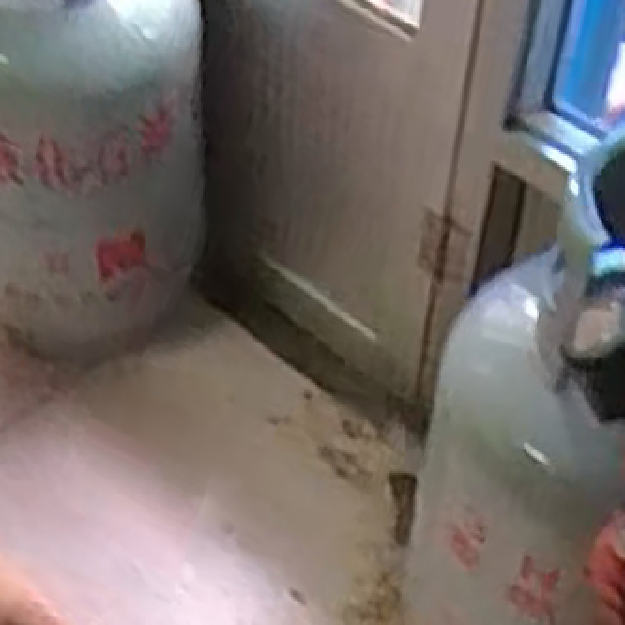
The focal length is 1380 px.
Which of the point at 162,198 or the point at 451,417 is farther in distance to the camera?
the point at 162,198

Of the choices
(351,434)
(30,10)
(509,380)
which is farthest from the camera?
(351,434)

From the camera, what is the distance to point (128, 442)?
173.7 cm

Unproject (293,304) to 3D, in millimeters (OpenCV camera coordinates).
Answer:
(-26, -10, 1881)

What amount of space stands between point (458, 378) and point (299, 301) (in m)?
0.65

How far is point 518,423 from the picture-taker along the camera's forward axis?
1116 millimetres

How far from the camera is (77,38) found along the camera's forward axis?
1.51 meters

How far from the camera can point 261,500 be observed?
1.65 m

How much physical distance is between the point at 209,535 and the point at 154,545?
68 mm

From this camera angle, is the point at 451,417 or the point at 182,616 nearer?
the point at 451,417

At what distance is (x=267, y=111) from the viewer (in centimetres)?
176.0

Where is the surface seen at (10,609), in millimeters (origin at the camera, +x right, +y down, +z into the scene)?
(-98, 97, 445)

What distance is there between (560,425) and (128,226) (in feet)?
2.32

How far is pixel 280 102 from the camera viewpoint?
68.38 inches

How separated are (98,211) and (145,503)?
364 mm

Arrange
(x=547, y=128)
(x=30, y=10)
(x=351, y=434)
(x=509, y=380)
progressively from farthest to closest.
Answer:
(x=351, y=434), (x=30, y=10), (x=547, y=128), (x=509, y=380)

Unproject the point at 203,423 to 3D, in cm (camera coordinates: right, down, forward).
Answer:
(-13.6, 13.8, 171.2)

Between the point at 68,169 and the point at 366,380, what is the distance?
518mm

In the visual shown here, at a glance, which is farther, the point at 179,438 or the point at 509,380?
the point at 179,438

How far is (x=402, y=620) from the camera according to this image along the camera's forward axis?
1.50 m

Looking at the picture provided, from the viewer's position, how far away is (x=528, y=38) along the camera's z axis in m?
1.35

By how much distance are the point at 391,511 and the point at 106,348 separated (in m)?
0.42

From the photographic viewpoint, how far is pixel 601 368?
967 mm
